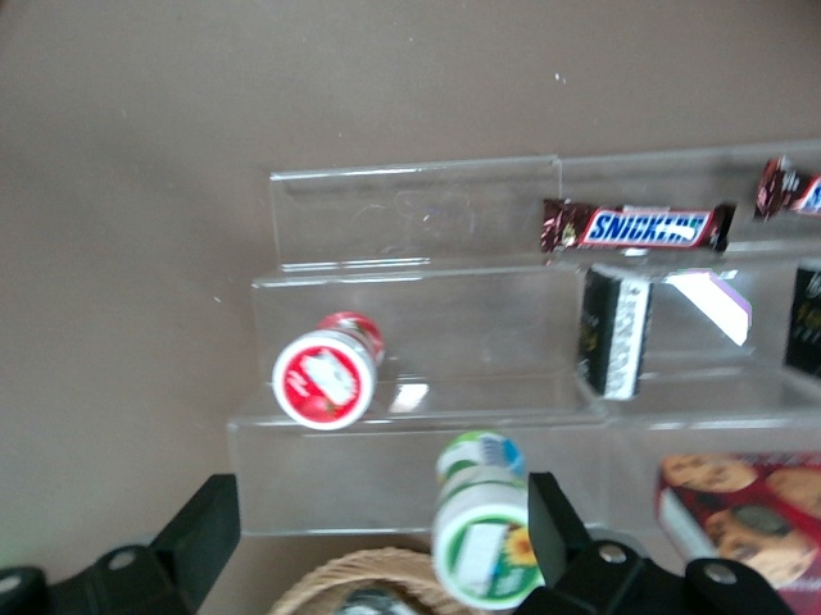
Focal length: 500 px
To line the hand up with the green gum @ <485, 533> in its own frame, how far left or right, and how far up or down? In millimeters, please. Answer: right: 40 mm, down: 53 mm
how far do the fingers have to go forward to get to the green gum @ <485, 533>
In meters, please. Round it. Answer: ~0.05 m
